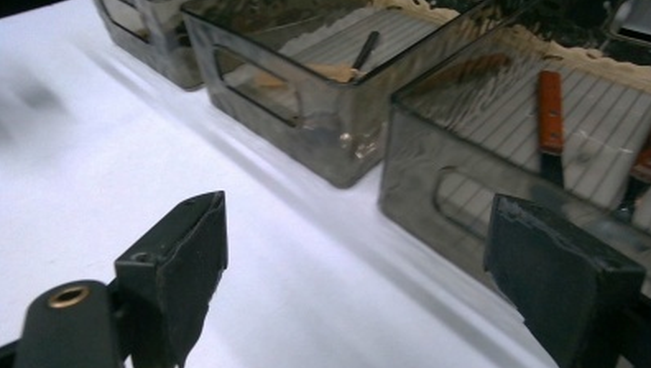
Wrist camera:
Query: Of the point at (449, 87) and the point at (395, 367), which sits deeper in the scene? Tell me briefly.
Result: Farther: the point at (449, 87)
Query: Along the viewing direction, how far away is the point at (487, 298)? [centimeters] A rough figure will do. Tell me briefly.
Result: Looks like 18 cm.
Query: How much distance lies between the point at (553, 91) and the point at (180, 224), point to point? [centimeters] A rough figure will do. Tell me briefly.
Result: ~30 cm
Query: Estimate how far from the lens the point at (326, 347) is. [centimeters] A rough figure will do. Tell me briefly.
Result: The camera is 16 cm from the point at (326, 347).
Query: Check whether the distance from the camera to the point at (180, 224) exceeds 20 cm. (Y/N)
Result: N
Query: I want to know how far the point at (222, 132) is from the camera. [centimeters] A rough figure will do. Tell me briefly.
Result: Depth: 27 cm.
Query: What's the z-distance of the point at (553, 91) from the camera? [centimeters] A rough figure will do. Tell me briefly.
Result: 28 cm, roughly.
